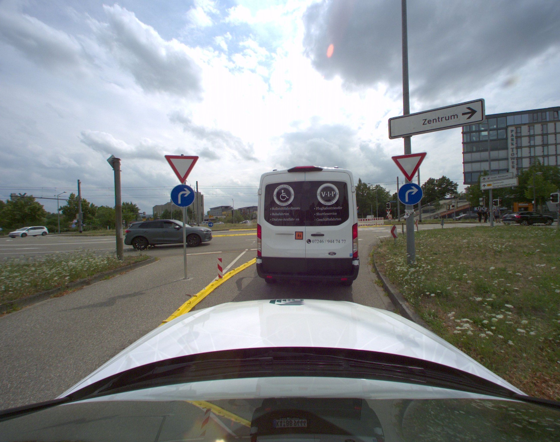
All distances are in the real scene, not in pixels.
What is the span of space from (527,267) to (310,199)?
17.2 feet

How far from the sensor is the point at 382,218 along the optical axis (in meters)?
27.6

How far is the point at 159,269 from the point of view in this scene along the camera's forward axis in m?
6.53

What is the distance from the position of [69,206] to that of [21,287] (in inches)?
2811

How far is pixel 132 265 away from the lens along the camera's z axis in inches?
267

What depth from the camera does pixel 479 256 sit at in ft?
21.2

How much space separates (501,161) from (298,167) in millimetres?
84023

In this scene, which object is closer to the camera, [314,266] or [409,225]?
[314,266]

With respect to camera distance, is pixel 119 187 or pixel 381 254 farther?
pixel 119 187

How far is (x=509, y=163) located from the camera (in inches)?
2318

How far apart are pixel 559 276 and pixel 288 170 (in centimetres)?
577

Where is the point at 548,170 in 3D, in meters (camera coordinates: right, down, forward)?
(56.22, -10.29, 44.61)

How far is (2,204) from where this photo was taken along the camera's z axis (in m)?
49.2

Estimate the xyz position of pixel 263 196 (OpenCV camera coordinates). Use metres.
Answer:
(-0.41, -0.45, 4.13)

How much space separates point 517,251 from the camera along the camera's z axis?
6.94 metres

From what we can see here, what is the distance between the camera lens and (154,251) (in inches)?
419

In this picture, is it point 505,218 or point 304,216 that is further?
point 505,218

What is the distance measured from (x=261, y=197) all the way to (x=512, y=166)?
85412 mm

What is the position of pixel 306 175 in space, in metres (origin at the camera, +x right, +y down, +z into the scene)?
(0.43, -0.84, 4.05)

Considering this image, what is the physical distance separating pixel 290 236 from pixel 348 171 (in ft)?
5.42

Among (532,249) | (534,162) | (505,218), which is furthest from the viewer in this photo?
(534,162)

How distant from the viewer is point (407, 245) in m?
8.75

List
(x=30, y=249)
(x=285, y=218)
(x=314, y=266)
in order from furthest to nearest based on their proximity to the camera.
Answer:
(x=30, y=249), (x=285, y=218), (x=314, y=266)
